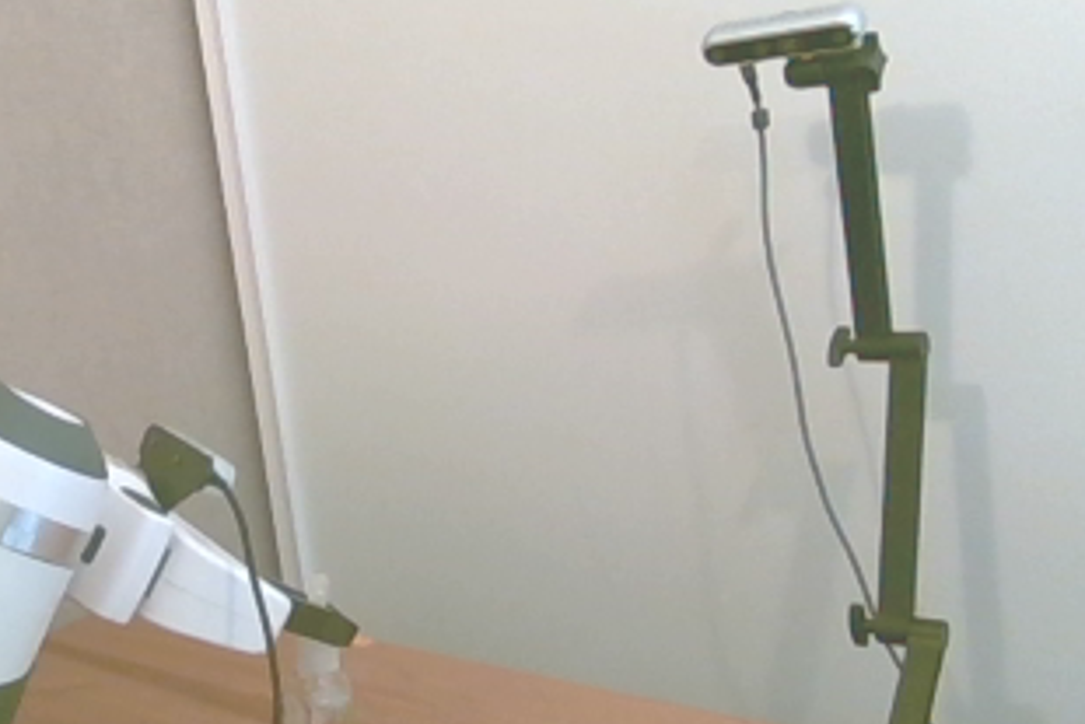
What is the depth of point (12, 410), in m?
0.67
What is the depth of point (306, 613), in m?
0.87
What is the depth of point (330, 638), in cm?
88.6
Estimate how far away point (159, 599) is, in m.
0.75
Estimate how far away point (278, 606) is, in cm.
76.9
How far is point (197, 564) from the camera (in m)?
0.75
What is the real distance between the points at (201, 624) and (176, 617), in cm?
1.4
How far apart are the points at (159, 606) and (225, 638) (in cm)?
4.1
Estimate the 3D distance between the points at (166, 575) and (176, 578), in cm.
0.6
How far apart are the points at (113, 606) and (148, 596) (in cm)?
2.1
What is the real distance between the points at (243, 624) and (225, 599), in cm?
1.8
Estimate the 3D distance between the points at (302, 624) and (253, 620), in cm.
11.2
